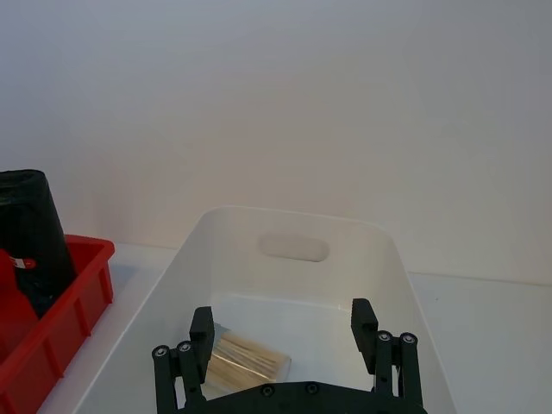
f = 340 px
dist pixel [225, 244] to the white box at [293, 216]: 8 centimetres
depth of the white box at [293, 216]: 35 centimetres
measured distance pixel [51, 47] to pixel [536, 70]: 51 centimetres
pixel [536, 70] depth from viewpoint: 34 centimetres
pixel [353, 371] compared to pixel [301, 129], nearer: pixel [353, 371]
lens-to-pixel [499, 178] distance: 39 centimetres
